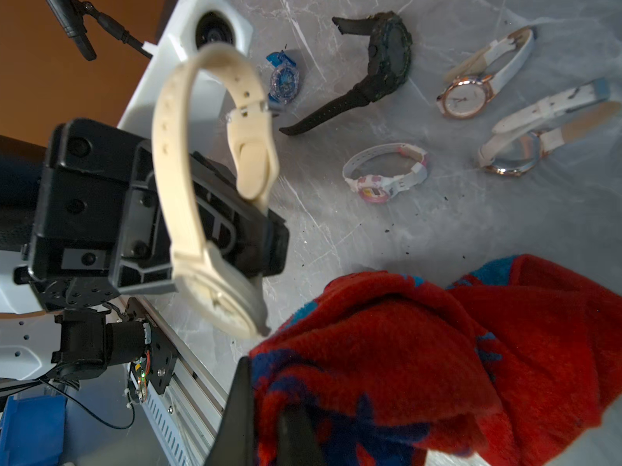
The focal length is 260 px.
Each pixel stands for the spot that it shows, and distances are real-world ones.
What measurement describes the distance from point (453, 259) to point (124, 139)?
22.8cm

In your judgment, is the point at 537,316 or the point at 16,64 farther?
the point at 16,64

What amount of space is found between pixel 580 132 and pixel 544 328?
0.11 m

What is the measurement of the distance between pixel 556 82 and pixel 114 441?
0.74 m

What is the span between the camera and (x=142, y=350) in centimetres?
41.3

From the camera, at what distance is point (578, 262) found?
18.3 cm

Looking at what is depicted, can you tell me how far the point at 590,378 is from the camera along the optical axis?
0.16 m

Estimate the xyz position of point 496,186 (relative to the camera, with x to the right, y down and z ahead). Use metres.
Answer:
(0.134, -0.032, 0.210)

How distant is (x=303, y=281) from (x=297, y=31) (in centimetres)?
31.6

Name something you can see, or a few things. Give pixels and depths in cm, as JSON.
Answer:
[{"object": "black watch", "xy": [378, 60], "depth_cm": 22.6}, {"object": "small blue watch", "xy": [283, 80], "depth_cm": 31.4}]

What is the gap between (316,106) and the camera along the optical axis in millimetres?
315

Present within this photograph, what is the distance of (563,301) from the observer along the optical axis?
0.17m

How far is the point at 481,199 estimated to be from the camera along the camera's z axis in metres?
0.21

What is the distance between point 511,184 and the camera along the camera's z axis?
0.21m

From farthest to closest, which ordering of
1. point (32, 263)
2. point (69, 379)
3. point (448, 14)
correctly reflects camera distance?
point (69, 379), point (448, 14), point (32, 263)

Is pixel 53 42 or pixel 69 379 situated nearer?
pixel 69 379

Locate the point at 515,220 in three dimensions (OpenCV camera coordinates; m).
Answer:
(0.141, -0.008, 0.202)

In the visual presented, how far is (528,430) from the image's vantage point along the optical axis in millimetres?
166
